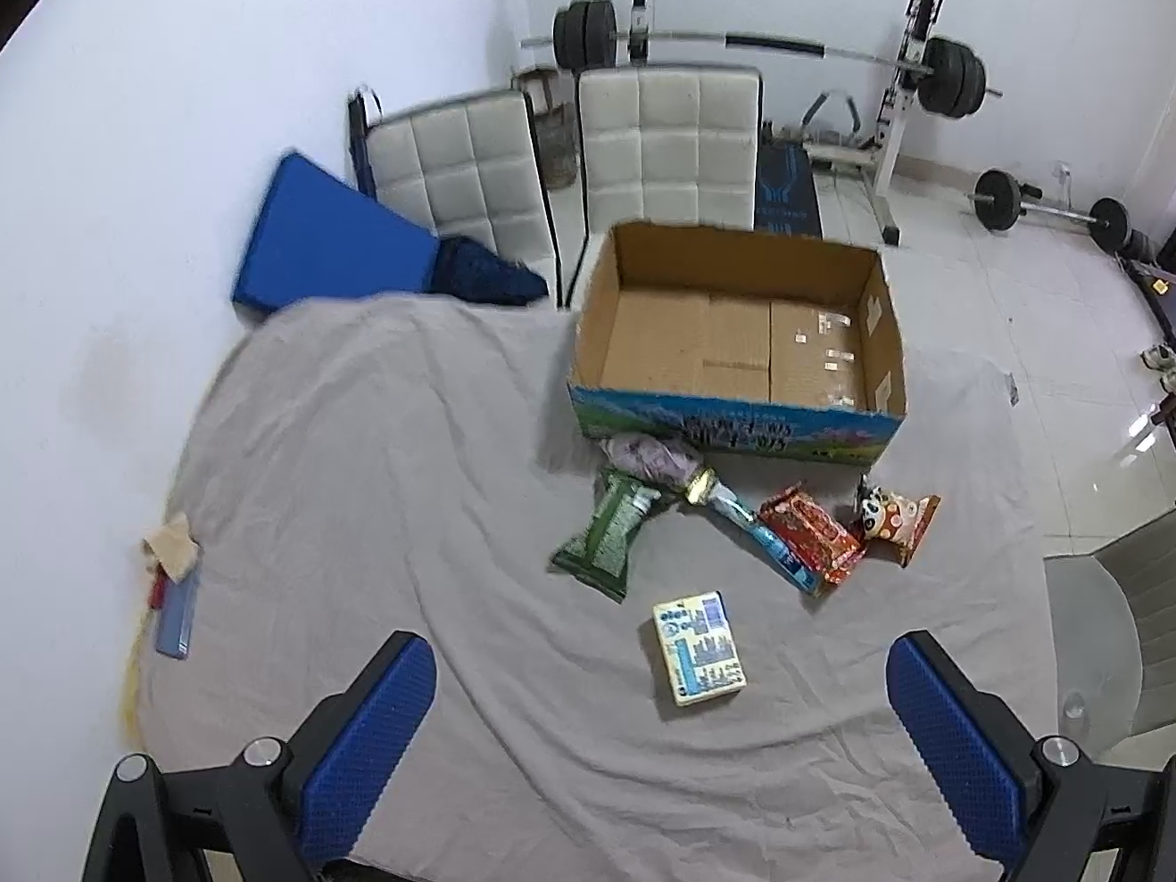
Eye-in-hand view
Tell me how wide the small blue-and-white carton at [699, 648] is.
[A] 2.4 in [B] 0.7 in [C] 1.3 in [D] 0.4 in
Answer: A
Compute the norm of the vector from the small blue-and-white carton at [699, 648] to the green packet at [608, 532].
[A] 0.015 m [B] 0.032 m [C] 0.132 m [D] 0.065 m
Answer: C
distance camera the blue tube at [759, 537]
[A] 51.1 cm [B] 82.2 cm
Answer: A
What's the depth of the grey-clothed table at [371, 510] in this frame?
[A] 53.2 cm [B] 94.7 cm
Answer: A
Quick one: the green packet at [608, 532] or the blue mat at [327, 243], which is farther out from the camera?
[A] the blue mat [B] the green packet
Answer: A
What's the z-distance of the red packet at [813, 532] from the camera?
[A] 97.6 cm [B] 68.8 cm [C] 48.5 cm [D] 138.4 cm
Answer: C
